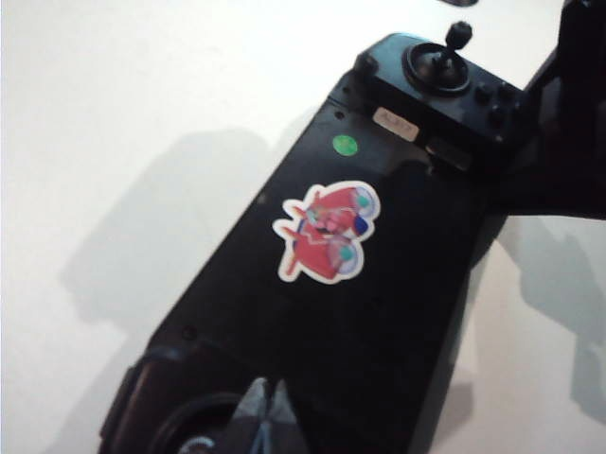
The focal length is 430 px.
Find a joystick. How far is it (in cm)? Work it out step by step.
Pixel: (434, 65)
Edges: (404, 54), (461, 58)
Size in the image = √((461 − 404)² + (58 − 54)²) = 57 px
Real size ≈ 2.6 cm
Depth = focal length × real size ÷ size in the image = 430 × 2.6 ÷ 57 = 19.6 cm
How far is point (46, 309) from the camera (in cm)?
13.9
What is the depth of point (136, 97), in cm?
18.1
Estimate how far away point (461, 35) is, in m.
0.171
